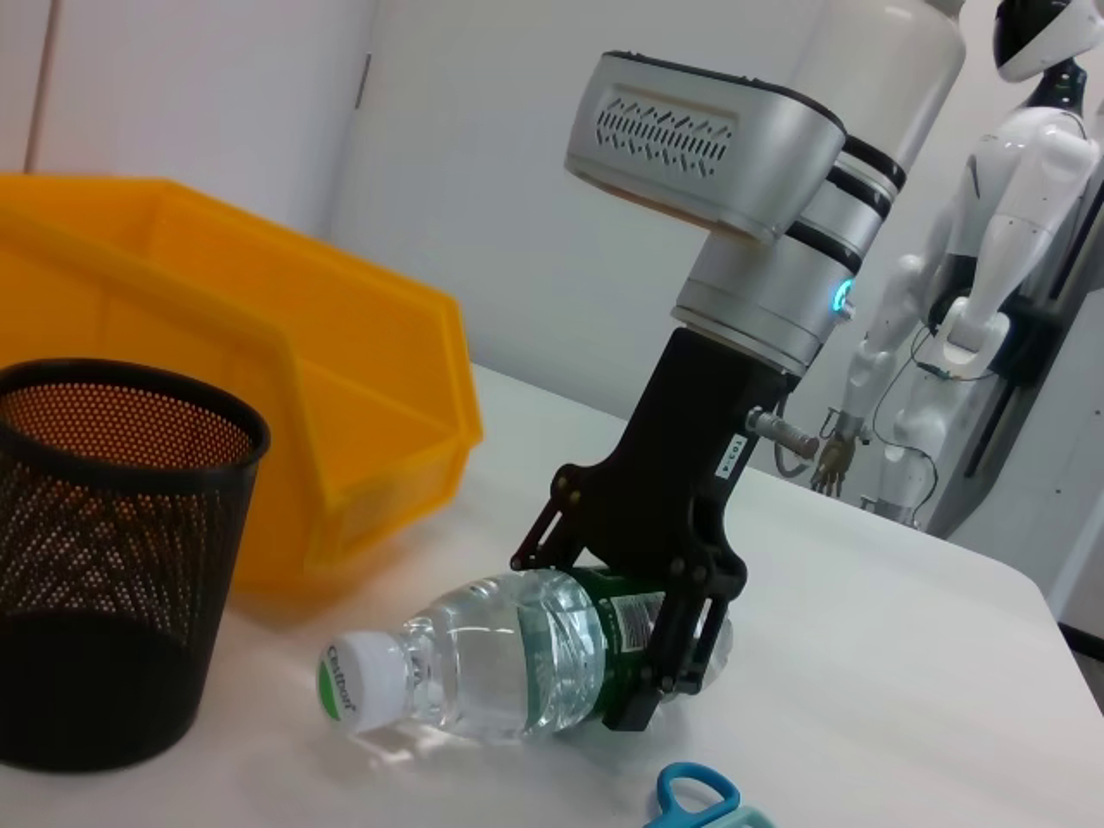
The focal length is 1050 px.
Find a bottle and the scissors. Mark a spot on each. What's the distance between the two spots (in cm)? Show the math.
Bottle: pixel (514, 656), depth ≈ 35.1 cm
Scissors: pixel (702, 775), depth ≈ 40.3 cm
Difference across the image ≈ 9.0 cm
Depth difference = 40.3 - 35.1 = 5.2 cm
Total distance = sqrt(difference across the image^2 + depth difference^2) = sqrt(9.0^2 + 5.2^2) = 10.4 cm
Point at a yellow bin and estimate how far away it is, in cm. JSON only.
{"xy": [140, 271], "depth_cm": 40.5}
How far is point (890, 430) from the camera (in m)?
1.876
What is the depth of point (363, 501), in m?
0.422
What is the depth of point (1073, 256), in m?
1.875
